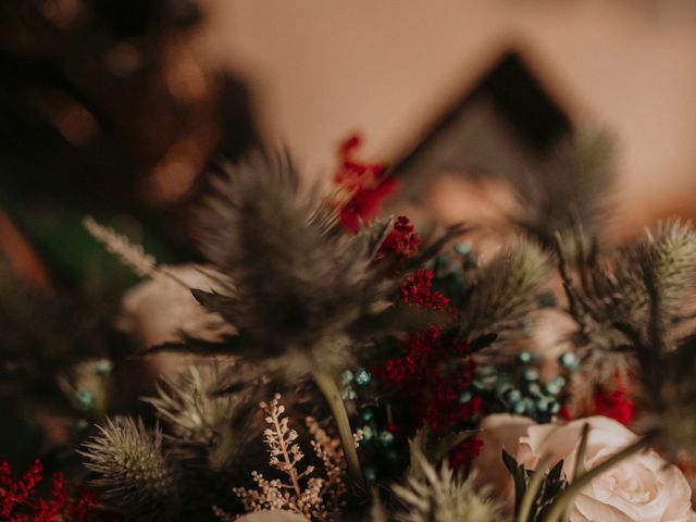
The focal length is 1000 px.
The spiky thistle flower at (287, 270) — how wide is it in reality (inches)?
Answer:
1.7 in.
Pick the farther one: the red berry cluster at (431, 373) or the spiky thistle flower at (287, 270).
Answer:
The red berry cluster.
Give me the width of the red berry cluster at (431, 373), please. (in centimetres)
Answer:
2.4 cm.
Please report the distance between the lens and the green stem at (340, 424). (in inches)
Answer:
9.1 in.
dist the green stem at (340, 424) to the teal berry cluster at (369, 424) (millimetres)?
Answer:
31 mm.
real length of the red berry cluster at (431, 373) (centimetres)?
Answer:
6.3 cm.
